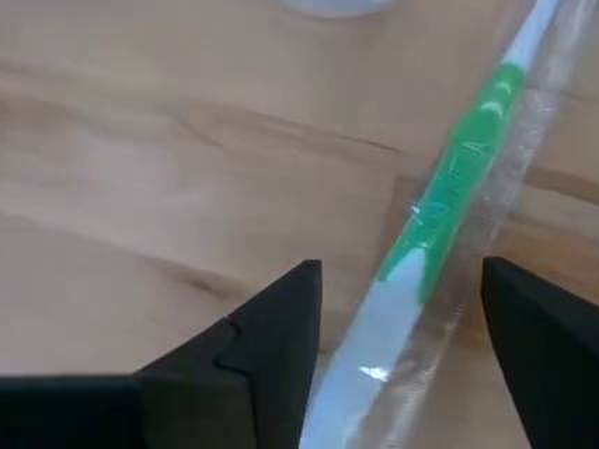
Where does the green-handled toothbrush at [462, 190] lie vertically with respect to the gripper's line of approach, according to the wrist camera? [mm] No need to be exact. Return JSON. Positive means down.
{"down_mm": -18}
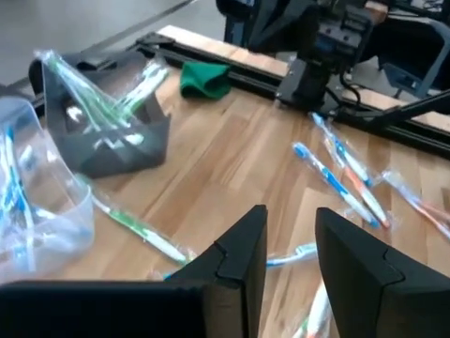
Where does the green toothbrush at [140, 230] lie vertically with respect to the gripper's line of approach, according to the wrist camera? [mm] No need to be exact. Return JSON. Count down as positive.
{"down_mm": 127}
